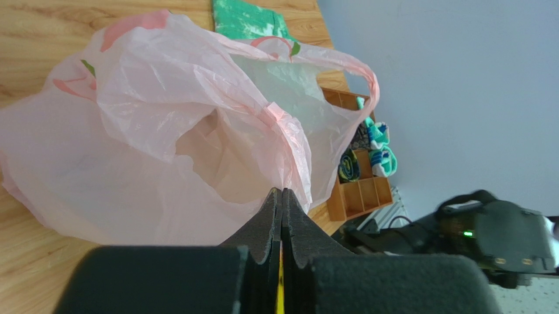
[request] Camera distance of pixel <411, 150>? Give it in meters. No need to be exact.
[reply] 0.94 meters
[request] Measure pixel <426, 233> to pixel <427, 23>, straight line. Give it in meters. No need to be exact.
[reply] 0.73 meters
[request] Tell me how far into the scene pixel <426, 233> sits, measured from the camera. Give it in meters. No need to be exact.
[reply] 0.29 meters
[request] Pixel <443, 176> or pixel <534, 130>: which one is nearer the camera?
[reply] pixel <534, 130>
[request] Find the distance between pixel <380, 66> and the camera. Give it in meters. No need to be exact.
[reply] 0.91 meters
[request] What's the z-distance of pixel <427, 23> from the camera? Give it in meters. No need to be exact.
[reply] 0.79 meters
[request] Please report the distance between the lens and pixel <422, 67>. Give it in meters. No need to be exact.
[reply] 0.83 meters
